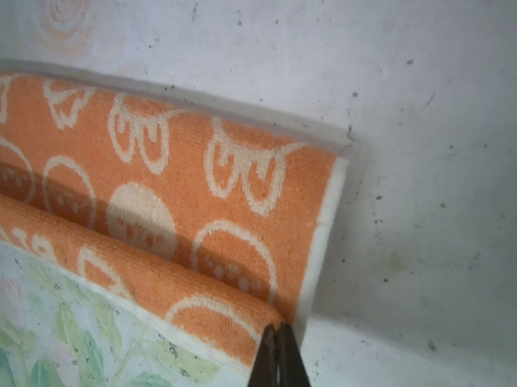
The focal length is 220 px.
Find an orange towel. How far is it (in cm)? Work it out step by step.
Location: (212, 193)
Edges: (109, 289), (162, 102)
Size in the image = √((162 - 109)² + (289 - 102)²) = 194 px
Physical size ≈ 9.0 cm
Depth = focal length × physical size / size in the image = 220 × 9.0 / 194 = 10.2 cm
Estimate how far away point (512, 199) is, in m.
0.086
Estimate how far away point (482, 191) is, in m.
0.088
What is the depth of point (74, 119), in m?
0.122
